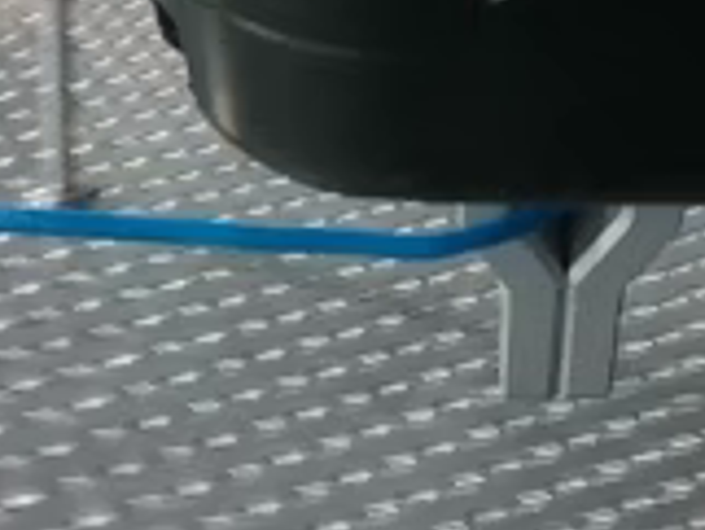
### How far does the perforated table located at (177, 453) lie from the point of view of this shot?
about 38.0 cm

### Estimate depth: pixel (352, 440).
about 38.9 cm

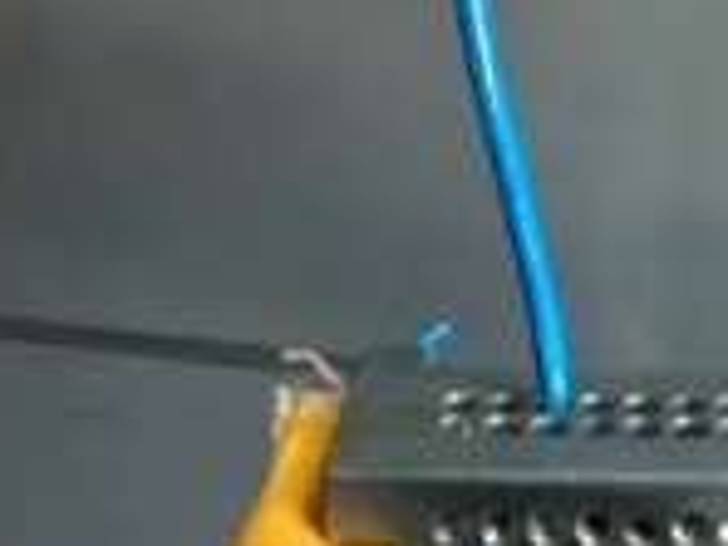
### How far does pixel (253, 27) lie from the point of view of this shot?
about 24.9 cm

### Estimate depth: the connector located at (587, 474).
about 11.3 cm

